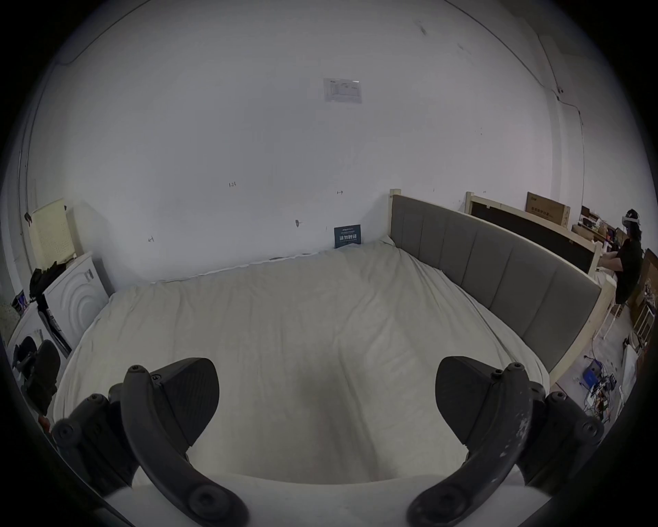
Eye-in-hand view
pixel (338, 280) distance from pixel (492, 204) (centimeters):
138
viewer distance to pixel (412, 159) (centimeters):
112
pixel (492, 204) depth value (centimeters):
113
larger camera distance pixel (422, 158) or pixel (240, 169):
pixel (422, 158)
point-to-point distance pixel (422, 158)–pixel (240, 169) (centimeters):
117
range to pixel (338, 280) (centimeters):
85
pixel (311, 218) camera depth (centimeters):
114
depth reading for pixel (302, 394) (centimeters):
41
